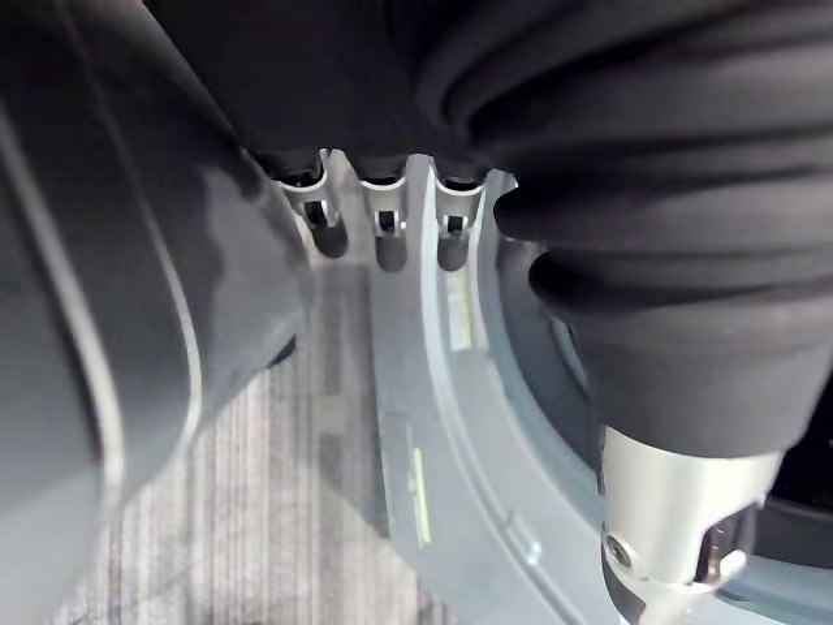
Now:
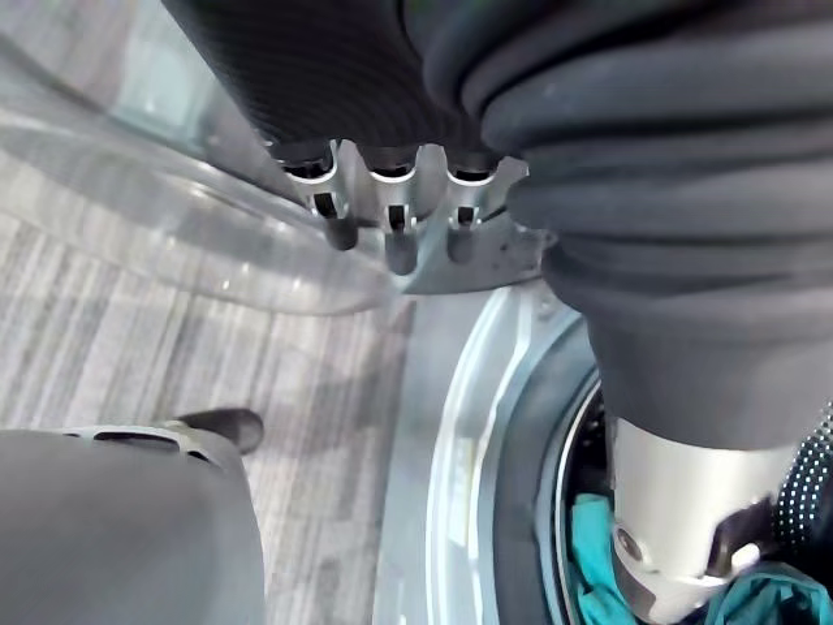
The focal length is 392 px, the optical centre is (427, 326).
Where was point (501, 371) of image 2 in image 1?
hidden
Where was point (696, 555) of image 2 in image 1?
on the gripper
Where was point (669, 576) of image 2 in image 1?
on the gripper
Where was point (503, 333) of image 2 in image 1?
hidden
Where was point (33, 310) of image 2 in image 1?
out of view
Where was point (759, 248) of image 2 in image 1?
on the gripper
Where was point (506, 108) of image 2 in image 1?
on the gripper
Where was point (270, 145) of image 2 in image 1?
on the gripper
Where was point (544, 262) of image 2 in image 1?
on the gripper
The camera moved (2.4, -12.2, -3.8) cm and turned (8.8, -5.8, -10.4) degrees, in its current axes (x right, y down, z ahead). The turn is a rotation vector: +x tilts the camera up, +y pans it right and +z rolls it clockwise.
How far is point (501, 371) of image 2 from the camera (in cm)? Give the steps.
Match in image 1: hidden, so can't triangulate
Estimated depth ≈ 36.5 cm
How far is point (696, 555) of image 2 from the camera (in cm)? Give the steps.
Match in image 1: it moves with the camera, so can't triangulate
Estimated depth ≈ 8.8 cm
